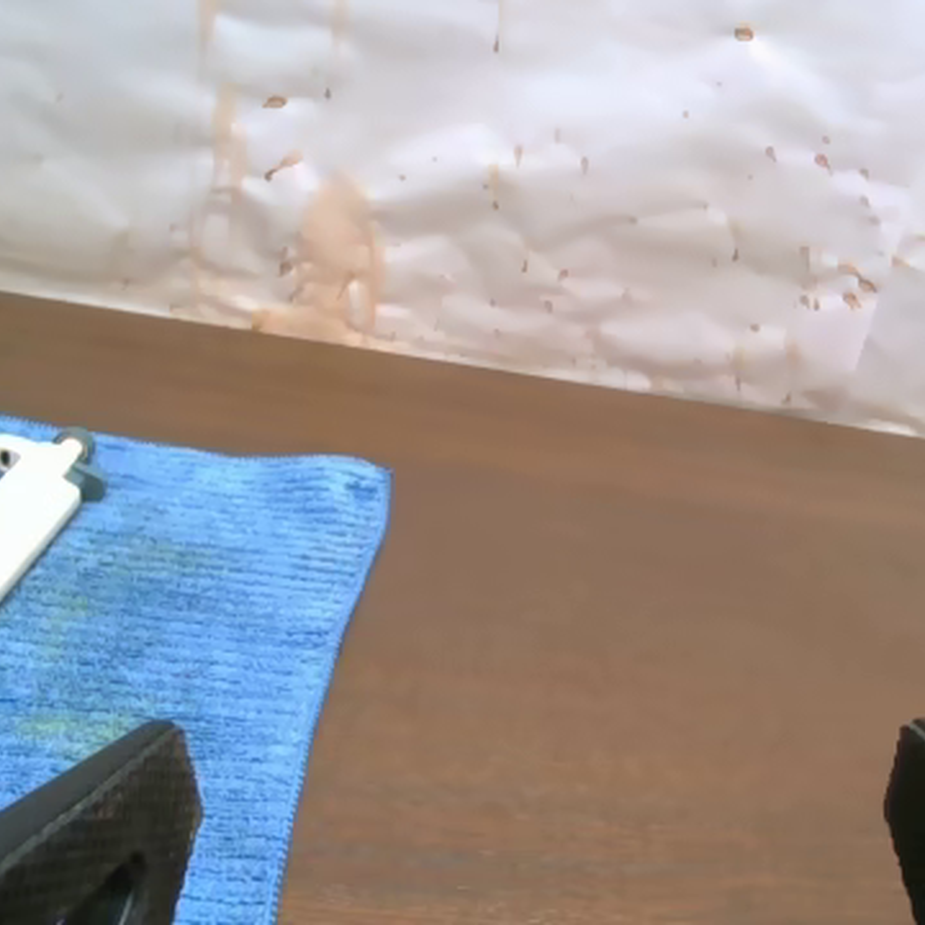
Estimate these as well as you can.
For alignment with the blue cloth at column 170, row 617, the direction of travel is left.
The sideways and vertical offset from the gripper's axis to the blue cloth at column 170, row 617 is 6.1 inches left and 5.2 inches down.
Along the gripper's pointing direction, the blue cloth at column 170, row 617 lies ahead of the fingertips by 7.6 inches.
